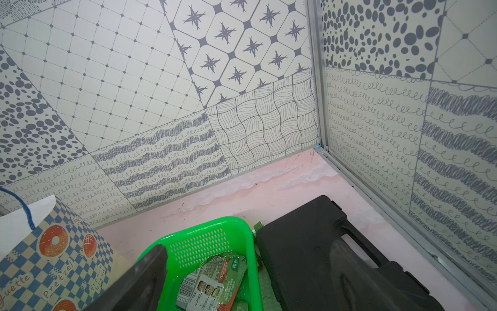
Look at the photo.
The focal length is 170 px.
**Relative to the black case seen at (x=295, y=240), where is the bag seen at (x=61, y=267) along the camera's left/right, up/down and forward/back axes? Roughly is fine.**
Left 39 cm, down 1 cm, back 7 cm.

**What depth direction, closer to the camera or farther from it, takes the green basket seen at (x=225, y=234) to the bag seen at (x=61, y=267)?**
Closer.

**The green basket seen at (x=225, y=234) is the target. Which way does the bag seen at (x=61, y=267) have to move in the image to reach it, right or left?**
Right.

